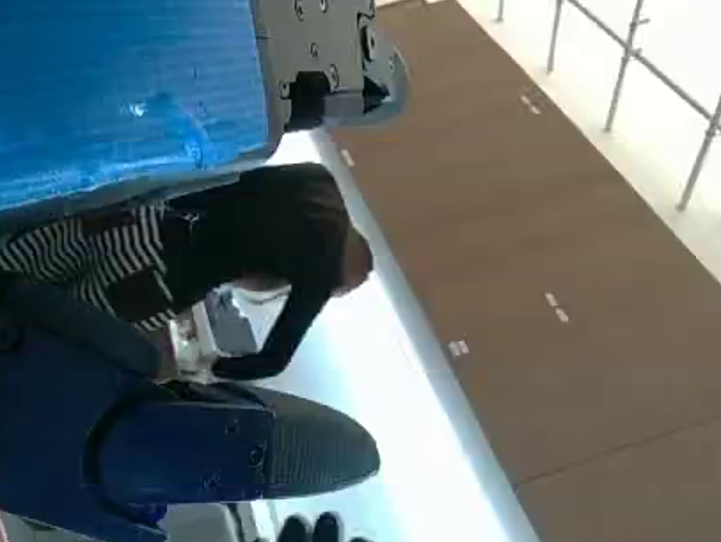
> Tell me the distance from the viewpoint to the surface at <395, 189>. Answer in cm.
277.4
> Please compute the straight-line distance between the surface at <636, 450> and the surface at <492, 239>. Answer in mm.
884
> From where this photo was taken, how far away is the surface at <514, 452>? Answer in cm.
208.9
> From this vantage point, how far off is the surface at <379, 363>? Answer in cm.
253.6
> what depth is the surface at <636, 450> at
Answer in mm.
2060
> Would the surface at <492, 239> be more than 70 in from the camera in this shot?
Yes
